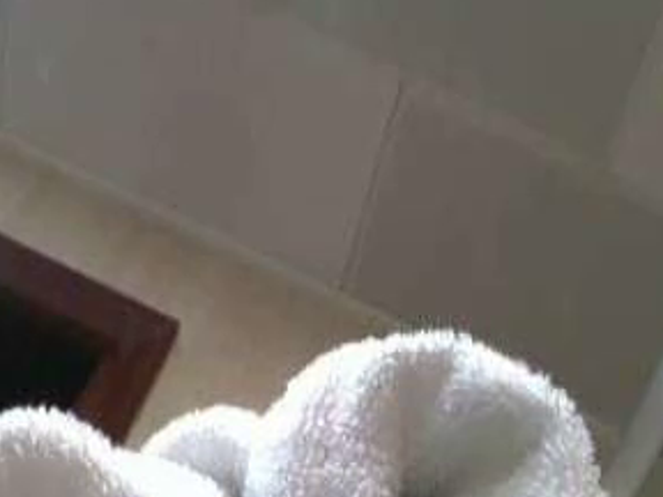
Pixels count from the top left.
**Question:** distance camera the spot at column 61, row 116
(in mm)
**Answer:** 1168 mm

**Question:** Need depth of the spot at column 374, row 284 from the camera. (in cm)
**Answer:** 120.2 cm

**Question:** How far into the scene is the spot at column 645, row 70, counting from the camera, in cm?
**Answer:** 106.4 cm

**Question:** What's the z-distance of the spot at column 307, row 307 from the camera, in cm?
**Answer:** 117.4 cm

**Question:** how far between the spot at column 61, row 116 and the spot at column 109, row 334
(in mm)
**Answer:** 368 mm

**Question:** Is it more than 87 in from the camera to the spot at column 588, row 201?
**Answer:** no

